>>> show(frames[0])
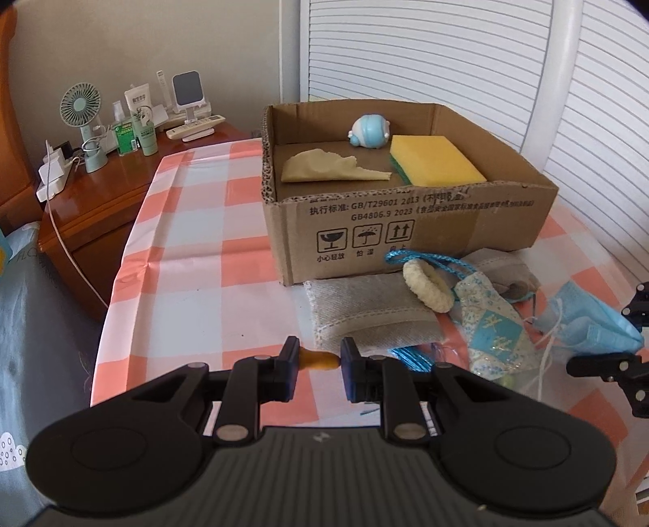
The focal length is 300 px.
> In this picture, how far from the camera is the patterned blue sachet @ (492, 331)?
Looks like 164 mm.
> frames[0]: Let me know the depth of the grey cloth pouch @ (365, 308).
Roughly 192 mm.
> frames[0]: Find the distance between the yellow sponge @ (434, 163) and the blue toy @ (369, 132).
Looks like 109 mm.
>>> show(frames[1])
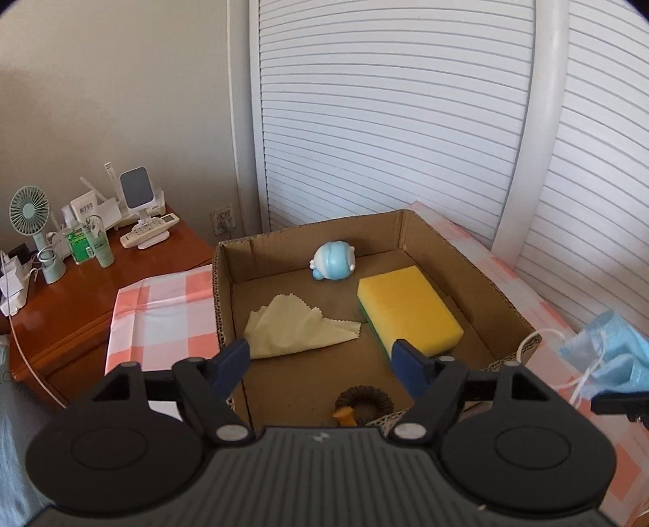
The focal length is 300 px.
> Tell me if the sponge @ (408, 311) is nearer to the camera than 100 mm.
No
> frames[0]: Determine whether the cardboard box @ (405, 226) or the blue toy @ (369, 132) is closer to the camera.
The cardboard box is nearer.
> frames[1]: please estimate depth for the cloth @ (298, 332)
Approximately 275 mm.
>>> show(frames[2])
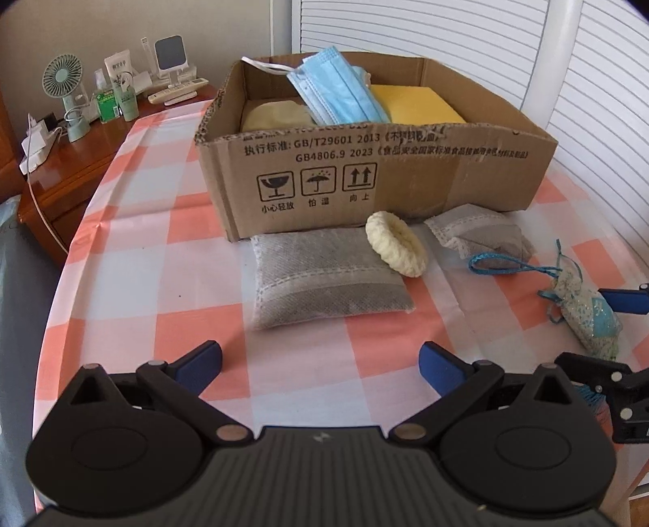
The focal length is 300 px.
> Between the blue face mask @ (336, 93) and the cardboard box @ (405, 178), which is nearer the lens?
the cardboard box
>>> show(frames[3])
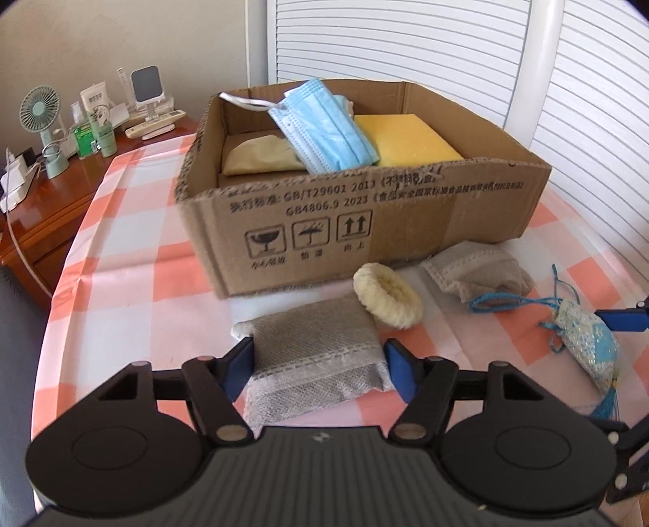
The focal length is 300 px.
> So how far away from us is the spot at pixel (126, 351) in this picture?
Approximately 151 mm.
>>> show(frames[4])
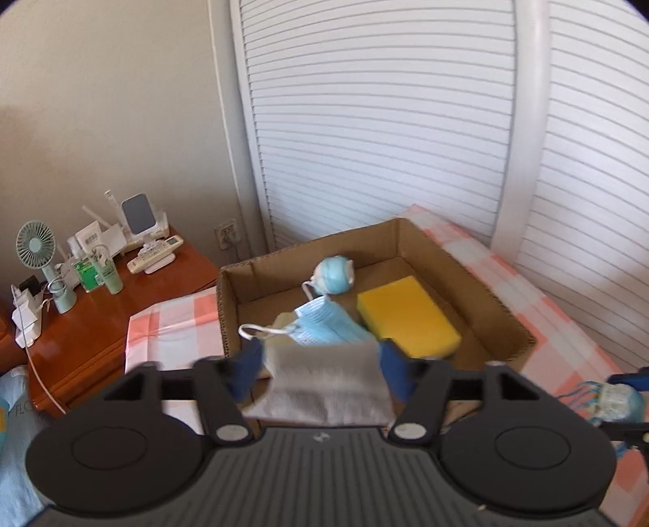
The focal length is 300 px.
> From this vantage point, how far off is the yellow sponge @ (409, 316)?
Approximately 282 mm.
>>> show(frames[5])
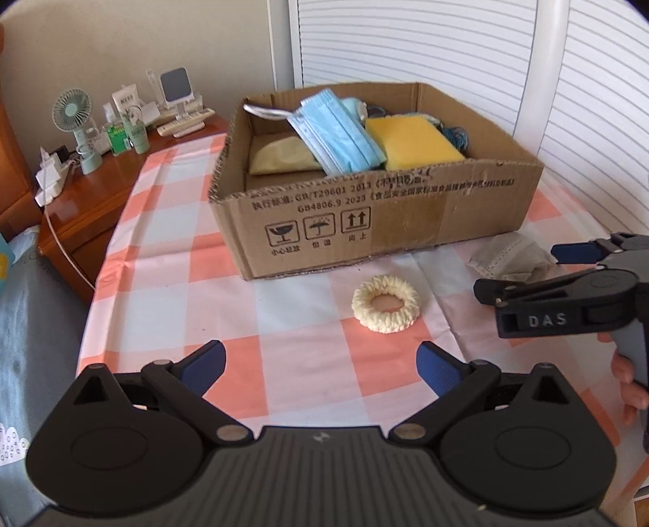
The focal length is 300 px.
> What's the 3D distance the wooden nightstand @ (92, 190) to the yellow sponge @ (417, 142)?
Estimated: 573 mm.
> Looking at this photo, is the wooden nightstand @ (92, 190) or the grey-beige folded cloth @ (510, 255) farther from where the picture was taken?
The wooden nightstand is further away.
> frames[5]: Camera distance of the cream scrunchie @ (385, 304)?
199 mm from the camera.
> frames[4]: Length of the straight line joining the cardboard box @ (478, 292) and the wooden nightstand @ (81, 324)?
Straight line: 652 mm.
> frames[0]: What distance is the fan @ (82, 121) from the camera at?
It's roughly 432 mm from the lens.
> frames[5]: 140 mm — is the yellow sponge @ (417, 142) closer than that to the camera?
No
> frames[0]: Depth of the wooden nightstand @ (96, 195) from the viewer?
Maybe 430 mm.
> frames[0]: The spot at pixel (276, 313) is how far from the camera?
Roughly 209 mm from the viewpoint.
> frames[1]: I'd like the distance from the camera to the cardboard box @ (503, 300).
The depth is 240 mm.
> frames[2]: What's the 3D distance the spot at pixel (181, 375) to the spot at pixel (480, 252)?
I get 170 mm.
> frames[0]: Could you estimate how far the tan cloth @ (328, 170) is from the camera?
Roughly 282 mm from the viewpoint.
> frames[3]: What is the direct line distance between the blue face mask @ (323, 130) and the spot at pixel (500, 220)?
The distance is about 146 mm.
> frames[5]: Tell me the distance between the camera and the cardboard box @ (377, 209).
Roughly 189 mm.
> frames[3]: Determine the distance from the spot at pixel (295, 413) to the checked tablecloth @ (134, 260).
It comes to 168 mm.
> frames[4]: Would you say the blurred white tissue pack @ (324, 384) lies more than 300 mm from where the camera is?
No
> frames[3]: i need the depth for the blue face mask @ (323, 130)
Somewhere near 207 mm.
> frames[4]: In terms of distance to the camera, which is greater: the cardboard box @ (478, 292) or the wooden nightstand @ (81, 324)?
The wooden nightstand is more distant.
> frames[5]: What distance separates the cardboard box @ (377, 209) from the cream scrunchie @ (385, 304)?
62 mm
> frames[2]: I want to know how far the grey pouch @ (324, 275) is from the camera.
Close to 158 mm.
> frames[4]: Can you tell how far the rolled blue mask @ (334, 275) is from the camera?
About 343 mm from the camera.
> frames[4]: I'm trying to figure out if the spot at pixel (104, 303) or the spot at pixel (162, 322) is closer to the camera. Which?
Pretty sure it's the spot at pixel (162, 322).
